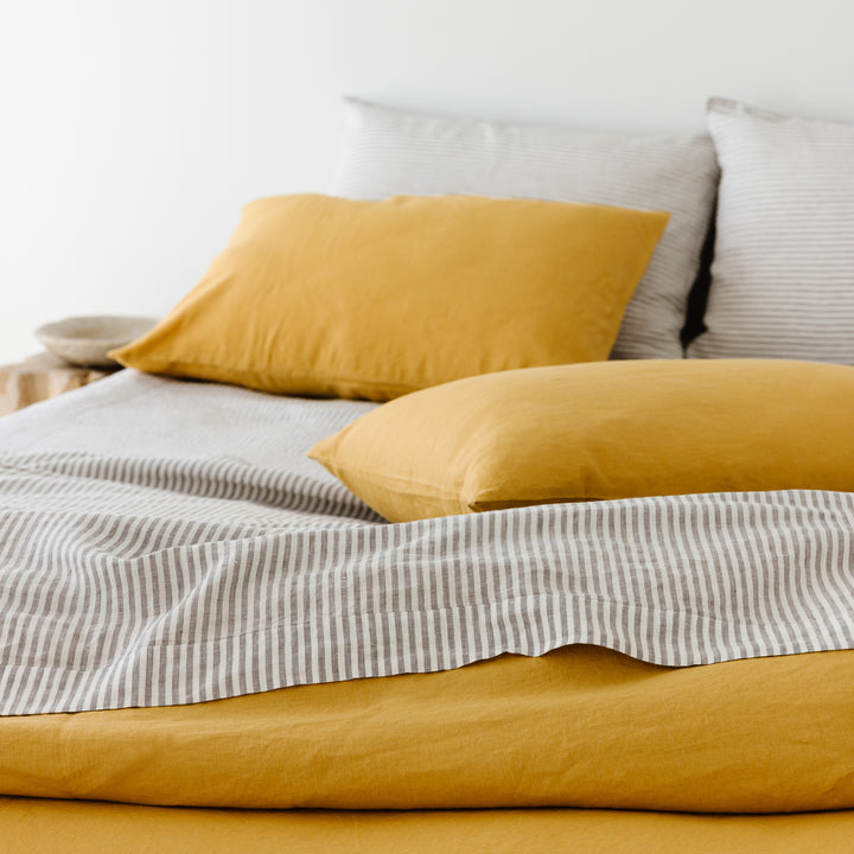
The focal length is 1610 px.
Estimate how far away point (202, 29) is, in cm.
271.7
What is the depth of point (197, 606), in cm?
147.7
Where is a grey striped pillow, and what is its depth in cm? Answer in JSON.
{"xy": [549, 177], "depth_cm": 237.8}
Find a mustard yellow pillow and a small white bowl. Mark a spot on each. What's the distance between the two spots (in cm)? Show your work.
Mustard yellow pillow: pixel (403, 295), depth ≈ 214.4 cm
Small white bowl: pixel (91, 338), depth ≈ 263.1 cm
Gap in the image plane ≈ 51.7 cm
Depth gap = 263.1 − 214.4 = 48.7 cm
Distance = √(gap in the image plane² + depth gap²) = √(51.7² + 48.7²) = 71.0 cm
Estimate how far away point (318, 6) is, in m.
2.648
